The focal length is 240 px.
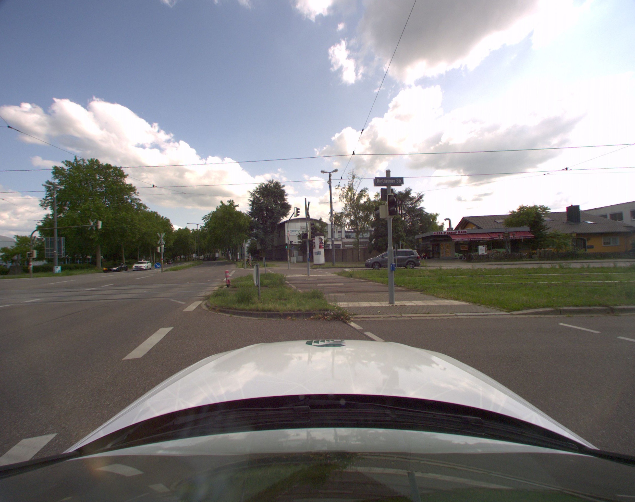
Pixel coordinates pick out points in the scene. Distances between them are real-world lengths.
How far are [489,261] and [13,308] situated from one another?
35.9 m

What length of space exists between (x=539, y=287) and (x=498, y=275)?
503 centimetres

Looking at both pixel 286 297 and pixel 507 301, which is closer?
pixel 507 301

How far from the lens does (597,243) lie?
3331 centimetres

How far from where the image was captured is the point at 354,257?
39.8 meters

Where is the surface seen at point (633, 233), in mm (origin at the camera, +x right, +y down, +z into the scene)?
(42117, -2134, 32136)

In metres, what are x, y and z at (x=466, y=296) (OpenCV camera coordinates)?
(4.15, 1.35, 6.85)

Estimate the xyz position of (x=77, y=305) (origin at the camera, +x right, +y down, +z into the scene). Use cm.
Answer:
(-829, 186, 805)

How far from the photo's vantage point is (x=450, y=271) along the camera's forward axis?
14865mm

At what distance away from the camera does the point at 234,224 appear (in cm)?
4909

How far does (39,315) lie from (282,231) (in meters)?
49.1

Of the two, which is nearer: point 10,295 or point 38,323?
point 38,323

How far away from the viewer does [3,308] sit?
7864 millimetres

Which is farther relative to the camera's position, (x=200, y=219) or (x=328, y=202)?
(x=200, y=219)

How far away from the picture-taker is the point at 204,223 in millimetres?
70095

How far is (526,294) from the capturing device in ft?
23.5

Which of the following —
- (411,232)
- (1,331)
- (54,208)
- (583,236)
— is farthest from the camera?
(411,232)

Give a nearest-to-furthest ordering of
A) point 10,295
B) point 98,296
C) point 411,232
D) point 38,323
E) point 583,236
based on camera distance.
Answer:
point 38,323 → point 98,296 → point 10,295 → point 583,236 → point 411,232

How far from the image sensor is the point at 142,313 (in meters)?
6.34

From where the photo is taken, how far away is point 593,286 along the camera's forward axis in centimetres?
813

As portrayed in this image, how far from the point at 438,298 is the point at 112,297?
12.1 m

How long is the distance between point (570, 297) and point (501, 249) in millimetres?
31515

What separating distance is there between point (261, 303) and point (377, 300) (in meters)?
3.31
